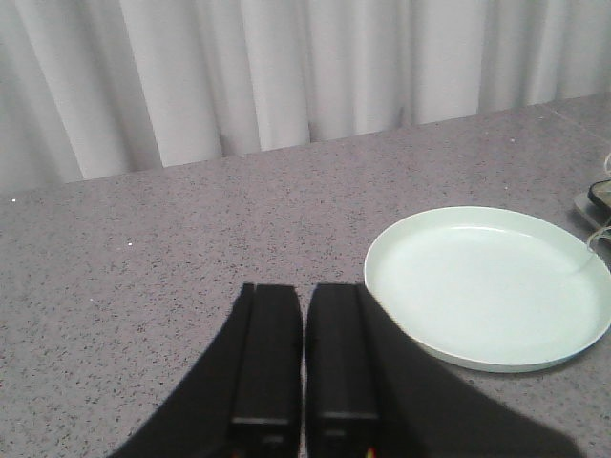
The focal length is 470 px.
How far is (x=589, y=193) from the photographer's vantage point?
419mm

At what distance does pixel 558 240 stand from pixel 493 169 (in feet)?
0.531

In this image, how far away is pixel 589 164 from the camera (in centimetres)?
52.8

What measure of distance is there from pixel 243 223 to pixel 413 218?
7.11 inches

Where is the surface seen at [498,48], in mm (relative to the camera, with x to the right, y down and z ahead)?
(273, -226, 669)

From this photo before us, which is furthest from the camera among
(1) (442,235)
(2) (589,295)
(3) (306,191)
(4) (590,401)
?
(3) (306,191)

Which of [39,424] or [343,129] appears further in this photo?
[343,129]

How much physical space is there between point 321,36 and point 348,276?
0.360m

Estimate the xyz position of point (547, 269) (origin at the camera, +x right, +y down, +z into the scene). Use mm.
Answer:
(198, 51, 388)

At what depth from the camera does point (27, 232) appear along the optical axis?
541 millimetres

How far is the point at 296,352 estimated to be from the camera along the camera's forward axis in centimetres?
8.9

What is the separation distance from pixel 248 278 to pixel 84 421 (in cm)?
16.6

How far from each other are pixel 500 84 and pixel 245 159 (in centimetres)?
39.3

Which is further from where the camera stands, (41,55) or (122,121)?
(122,121)

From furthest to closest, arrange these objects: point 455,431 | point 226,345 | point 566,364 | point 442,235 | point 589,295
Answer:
point 442,235
point 589,295
point 566,364
point 226,345
point 455,431

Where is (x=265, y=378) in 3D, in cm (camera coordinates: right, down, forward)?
(-0.7, 2.9, 8.0)

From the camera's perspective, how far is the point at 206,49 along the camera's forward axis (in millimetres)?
609

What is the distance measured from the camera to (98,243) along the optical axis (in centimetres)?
50.5

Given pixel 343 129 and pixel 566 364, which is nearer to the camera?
pixel 566 364

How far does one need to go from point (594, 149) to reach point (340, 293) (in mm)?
562

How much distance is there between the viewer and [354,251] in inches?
17.41

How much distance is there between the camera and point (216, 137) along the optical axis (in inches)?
25.84

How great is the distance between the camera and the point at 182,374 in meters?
0.344
